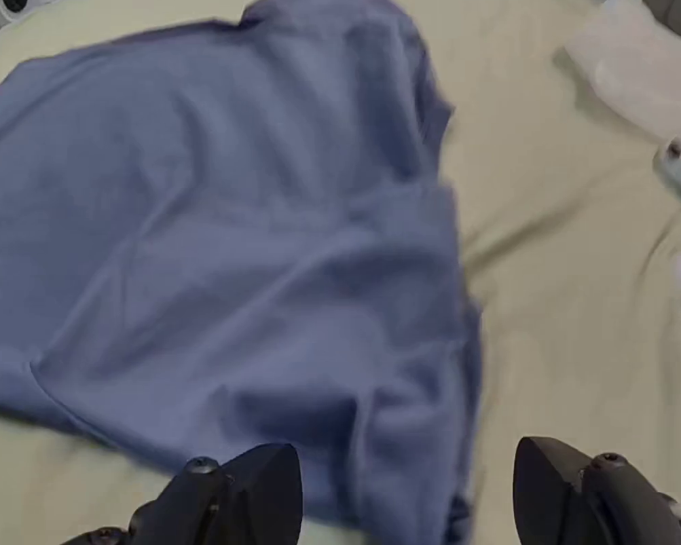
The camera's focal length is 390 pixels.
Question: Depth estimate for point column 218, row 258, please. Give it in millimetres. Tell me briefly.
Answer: Close to 206 mm.

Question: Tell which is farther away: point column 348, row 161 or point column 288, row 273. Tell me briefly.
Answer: That's point column 348, row 161.

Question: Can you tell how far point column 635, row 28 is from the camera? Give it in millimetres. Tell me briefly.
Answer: 309 mm, roughly.

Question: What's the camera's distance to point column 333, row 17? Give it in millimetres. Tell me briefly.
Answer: Around 386 mm.

